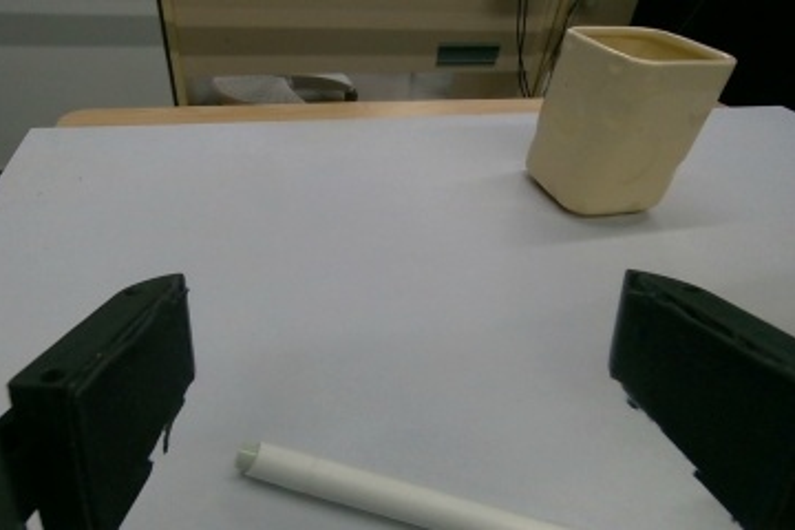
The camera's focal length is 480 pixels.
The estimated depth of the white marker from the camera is 17.4 centimeters.
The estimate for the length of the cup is 13.8 centimeters.
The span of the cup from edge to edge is 9.6 centimeters.
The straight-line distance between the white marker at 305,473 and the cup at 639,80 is 27.7 centimeters.
